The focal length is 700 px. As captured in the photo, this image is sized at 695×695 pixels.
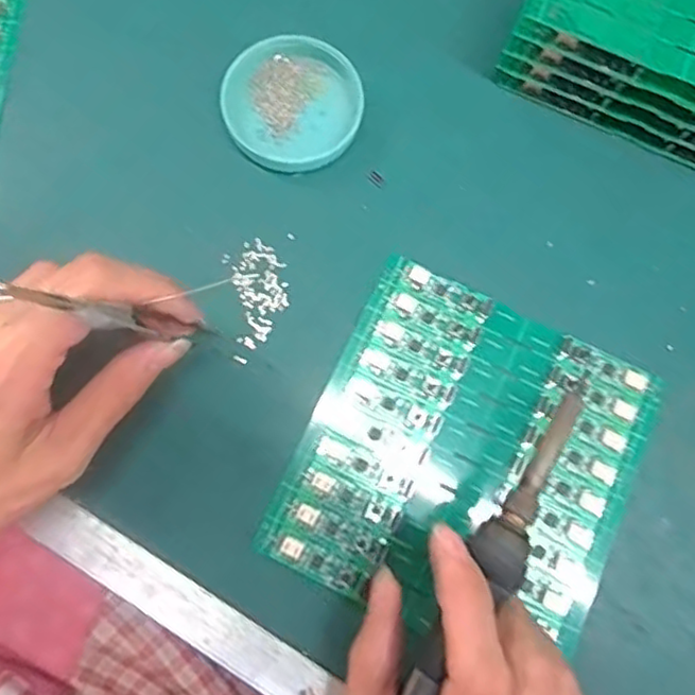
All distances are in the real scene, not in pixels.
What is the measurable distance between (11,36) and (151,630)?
0.319 metres

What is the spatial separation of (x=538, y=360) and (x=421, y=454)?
6.7 cm

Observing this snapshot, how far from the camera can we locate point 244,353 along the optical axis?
0.309m

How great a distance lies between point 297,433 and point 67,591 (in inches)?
7.55

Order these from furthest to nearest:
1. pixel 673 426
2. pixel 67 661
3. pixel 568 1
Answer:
pixel 67 661
pixel 673 426
pixel 568 1

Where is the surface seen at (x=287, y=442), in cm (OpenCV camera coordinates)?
(-2.6, 4.0, 30.6)

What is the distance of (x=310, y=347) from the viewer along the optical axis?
0.312 meters

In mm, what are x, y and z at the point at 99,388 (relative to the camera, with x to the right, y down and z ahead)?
(-91, 15, 261)

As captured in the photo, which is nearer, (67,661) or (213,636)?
(213,636)

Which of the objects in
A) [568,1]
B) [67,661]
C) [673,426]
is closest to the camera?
[568,1]

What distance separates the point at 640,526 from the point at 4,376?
25.6 centimetres

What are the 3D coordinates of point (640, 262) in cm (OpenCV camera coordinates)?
(13.7, -4.0, 32.6)

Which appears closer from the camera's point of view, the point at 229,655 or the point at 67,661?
the point at 229,655

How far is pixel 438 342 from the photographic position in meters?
0.313

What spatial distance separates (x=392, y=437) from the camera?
0.306 metres

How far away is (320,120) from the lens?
32.8 cm

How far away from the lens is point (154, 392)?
0.300 m

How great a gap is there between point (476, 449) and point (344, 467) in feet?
0.189

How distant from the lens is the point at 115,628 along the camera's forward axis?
39.9cm

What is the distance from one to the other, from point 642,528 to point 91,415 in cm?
22.9

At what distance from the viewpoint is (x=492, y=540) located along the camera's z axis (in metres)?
0.252

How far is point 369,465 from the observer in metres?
0.304
